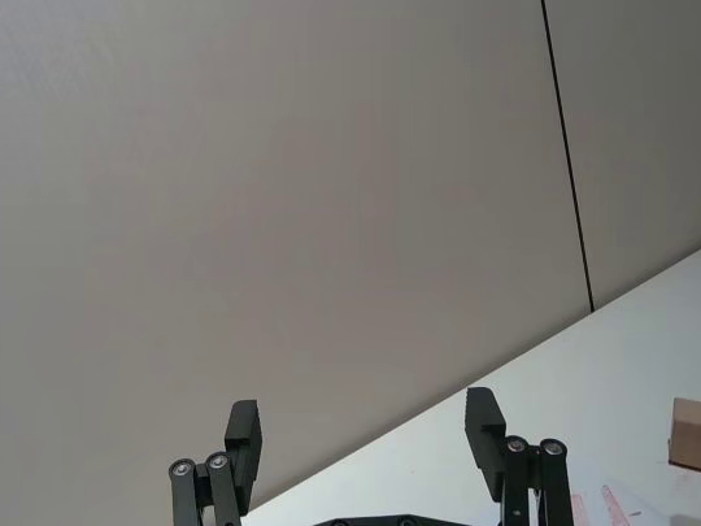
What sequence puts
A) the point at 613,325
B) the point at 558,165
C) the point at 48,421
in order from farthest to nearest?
the point at 558,165, the point at 613,325, the point at 48,421

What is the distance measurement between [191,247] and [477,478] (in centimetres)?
25.2

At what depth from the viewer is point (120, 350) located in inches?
13.91

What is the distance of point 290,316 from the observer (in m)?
0.411

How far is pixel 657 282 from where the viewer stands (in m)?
0.493

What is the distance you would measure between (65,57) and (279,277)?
8.19 inches

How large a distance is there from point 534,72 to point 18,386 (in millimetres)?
503

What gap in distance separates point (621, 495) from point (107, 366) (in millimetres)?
340

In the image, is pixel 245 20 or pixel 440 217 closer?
pixel 245 20

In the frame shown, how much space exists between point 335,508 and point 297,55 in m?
0.323

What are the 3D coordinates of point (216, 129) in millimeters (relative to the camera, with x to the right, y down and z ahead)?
(-96, -95, 358)

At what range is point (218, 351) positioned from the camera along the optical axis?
0.388 meters

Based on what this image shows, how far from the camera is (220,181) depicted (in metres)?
0.366

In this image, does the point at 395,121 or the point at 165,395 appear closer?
the point at 165,395

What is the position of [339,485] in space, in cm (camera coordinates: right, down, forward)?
(-0.8, 15.6, 36.3)

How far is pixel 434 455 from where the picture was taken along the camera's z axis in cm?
36.9

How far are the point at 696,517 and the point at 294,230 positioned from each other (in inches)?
12.17

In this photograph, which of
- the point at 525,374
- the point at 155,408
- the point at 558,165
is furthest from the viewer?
the point at 558,165

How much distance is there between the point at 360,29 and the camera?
397 millimetres

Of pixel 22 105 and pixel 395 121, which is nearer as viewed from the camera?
pixel 22 105

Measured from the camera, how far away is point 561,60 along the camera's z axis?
505mm

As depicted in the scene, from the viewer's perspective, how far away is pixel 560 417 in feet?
1.229

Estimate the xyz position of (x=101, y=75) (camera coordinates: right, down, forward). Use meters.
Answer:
(-0.160, -0.120, 0.318)
